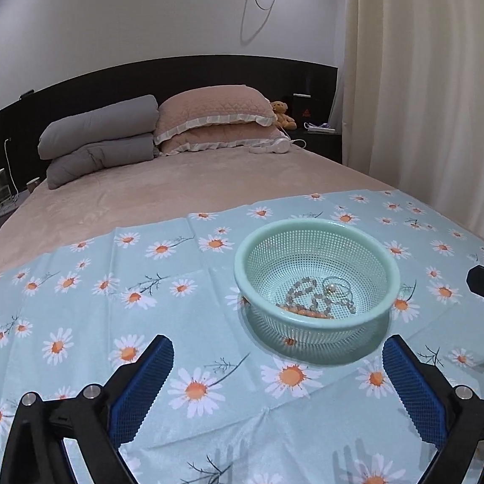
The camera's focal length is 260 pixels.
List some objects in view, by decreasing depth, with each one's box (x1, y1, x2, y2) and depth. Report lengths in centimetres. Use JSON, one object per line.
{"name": "white electronic device", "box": [304, 122, 336, 134], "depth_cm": 163.7}
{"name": "black nightstand", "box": [287, 128, 342, 163], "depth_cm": 162.9}
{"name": "brown teddy bear", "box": [271, 101, 297, 130], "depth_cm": 155.9}
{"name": "pink pillow", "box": [160, 122, 284, 155], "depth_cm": 121.5}
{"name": "white electronic device", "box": [249, 137, 292, 154], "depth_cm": 110.9}
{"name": "pink pillow", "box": [154, 85, 276, 145], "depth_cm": 109.0}
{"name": "gray folded blanket", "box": [37, 95, 158, 160], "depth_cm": 93.1}
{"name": "gray folded blanket", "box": [47, 133, 158, 189], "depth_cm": 91.6}
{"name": "mint green plastic basket", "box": [234, 219, 400, 351], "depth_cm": 40.1}

